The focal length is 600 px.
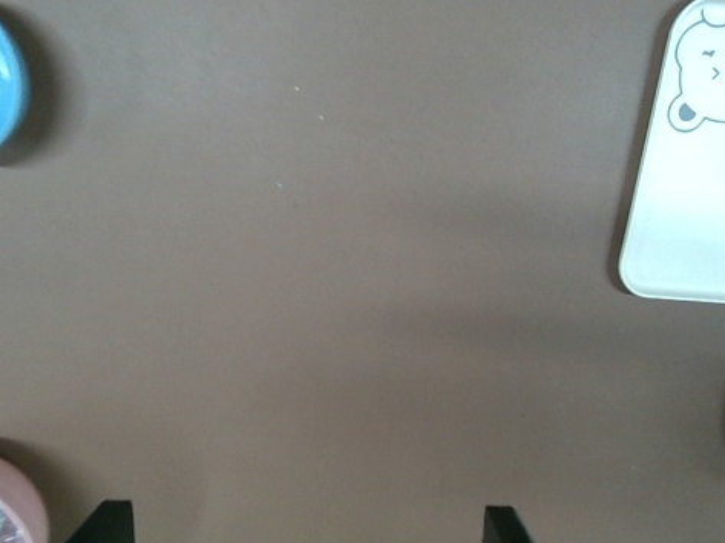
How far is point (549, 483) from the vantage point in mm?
635

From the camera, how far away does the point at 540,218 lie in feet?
1.86

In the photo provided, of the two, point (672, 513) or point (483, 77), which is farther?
point (672, 513)

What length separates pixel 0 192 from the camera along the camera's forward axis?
541 mm

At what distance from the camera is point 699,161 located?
56.0 cm

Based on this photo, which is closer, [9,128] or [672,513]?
[9,128]

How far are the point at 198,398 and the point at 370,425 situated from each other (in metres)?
0.18

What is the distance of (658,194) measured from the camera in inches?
22.21

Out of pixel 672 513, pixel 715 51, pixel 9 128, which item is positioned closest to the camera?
pixel 9 128

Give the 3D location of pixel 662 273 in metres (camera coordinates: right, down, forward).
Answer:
(0.292, 0.003, 0.583)

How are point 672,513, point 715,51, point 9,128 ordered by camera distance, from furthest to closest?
point 672,513
point 715,51
point 9,128

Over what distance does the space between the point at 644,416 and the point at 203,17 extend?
1.899 ft

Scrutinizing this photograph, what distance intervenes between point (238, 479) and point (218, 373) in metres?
0.12

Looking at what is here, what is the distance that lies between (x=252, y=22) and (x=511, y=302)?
349 mm

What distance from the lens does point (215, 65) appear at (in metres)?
0.53

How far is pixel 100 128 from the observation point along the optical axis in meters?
0.53

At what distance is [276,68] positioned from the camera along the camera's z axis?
0.53 m

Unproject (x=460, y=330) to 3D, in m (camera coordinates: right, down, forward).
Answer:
(0.097, 0.059, 0.591)

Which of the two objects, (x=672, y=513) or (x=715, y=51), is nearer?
(x=715, y=51)

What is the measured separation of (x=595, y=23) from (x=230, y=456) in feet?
1.76

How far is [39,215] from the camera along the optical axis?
1.796ft

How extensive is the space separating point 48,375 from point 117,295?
11.5cm

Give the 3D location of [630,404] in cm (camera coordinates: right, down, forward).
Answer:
(28.1, 13.9, 61.8)
